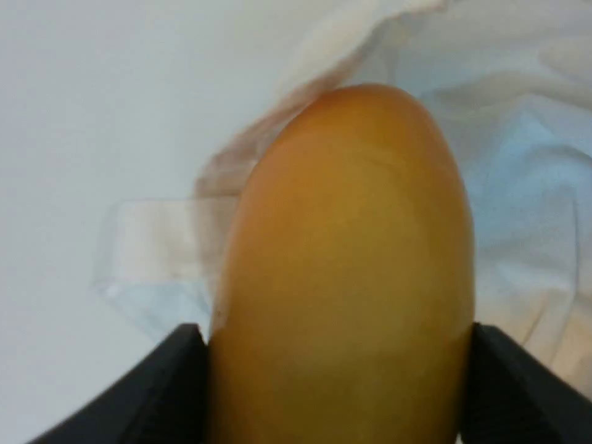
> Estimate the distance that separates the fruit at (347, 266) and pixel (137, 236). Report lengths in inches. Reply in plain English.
Somewhere around 4.1 in.
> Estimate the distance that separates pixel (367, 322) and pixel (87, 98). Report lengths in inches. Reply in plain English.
Somewhere around 9.3 in.
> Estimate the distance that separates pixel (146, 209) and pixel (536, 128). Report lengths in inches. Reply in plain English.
Somewhere around 5.7 in.
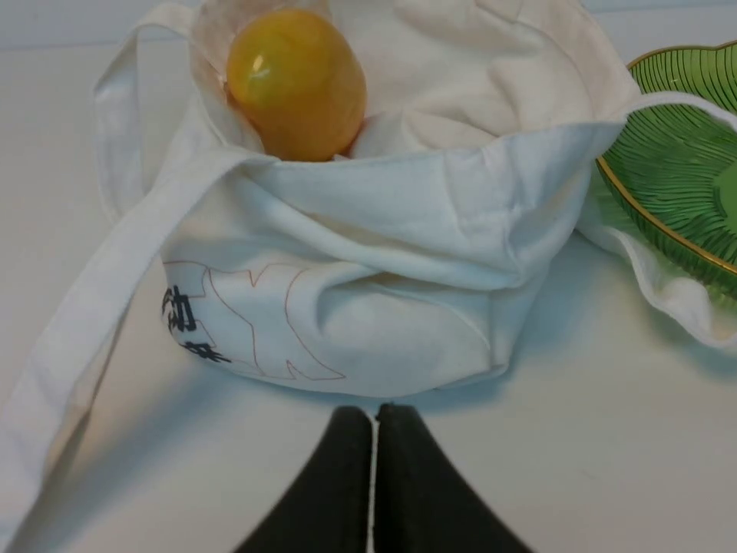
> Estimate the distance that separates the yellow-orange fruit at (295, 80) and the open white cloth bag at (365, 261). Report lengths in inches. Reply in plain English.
Somewhere around 4.6 in.
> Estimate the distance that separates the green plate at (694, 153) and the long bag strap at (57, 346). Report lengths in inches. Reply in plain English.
Somewhere around 12.9 in.
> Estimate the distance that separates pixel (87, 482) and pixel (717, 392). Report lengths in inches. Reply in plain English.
Somewhere around 9.8 in.
